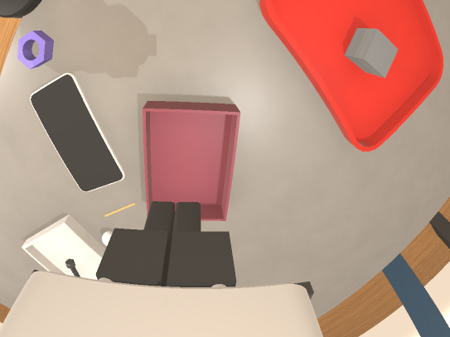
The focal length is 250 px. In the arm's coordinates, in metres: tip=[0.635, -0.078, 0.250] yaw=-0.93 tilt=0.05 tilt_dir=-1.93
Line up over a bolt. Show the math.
Bolt: at (72, 265)
Going straight down, the gripper lands at: (183, 114)
Gap right in the image: about -0.198 m
Gap up in the image: about -0.259 m
Image right, in the arm's axes = (cos(yaw), sin(yaw)) = (cos(-0.93), sin(-0.93)) = (0.598, -0.802)
Image up, in the arm's axes = (-sin(yaw), cos(yaw)) = (0.802, 0.598)
Move = gap right * image right + gap up * image up = -0.198 * (0.598, -0.802) + (-0.259) * (0.802, 0.598) = (-0.326, 0.004) m
Target = tip + move = (0.635, -0.078) + (-0.326, 0.004) = (0.309, -0.074) m
Length of the move = sqrt((-0.326)^2 + 0.004^2) = 0.326 m
Lined up before moving (within 0.02 m)? 0.326 >= 0.02, so no
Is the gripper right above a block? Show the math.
Block: at (371, 51)
Going straight down, the gripper lands at: (183, 114)
Gap right in the image: about 0.201 m
Gap up in the image: about 0.089 m
Image right, in the arm's axes = (cos(yaw), sin(yaw)) = (cos(-0.93), sin(-0.93)) = (0.598, -0.802)
Image up, in the arm's axes = (-sin(yaw), cos(yaw)) = (0.802, 0.598)
Move = gap right * image right + gap up * image up = 0.201 * (0.598, -0.802) + 0.089 * (0.802, 0.598) = (0.192, -0.108) m
Target = tip + move = (0.635, -0.078) + (0.192, -0.108) = (0.827, -0.186) m
Length of the move = sqrt(0.192^2 + (-0.108)^2) = 0.220 m
Lined up (within 0.02 m)? 0.220 >= 0.02, so no
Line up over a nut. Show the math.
Nut: at (27, 49)
Going straight down, the gripper lands at: (183, 114)
Gap right in the image: about -0.182 m
Gap up in the image: about 0.090 m
Image right, in the arm's axes = (cos(yaw), sin(yaw)) = (cos(-0.93), sin(-0.93)) = (0.598, -0.802)
Image up, in the arm's axes = (-sin(yaw), cos(yaw)) = (0.802, 0.598)
Move = gap right * image right + gap up * image up = -0.182 * (0.598, -0.802) + 0.090 * (0.802, 0.598) = (-0.037, 0.200) m
Target = tip + move = (0.635, -0.078) + (-0.037, 0.200) = (0.598, 0.122) m
Length of the move = sqrt((-0.037)^2 + 0.200^2) = 0.203 m
Lined up before moving (within 0.02 m)? 0.203 >= 0.02, so no
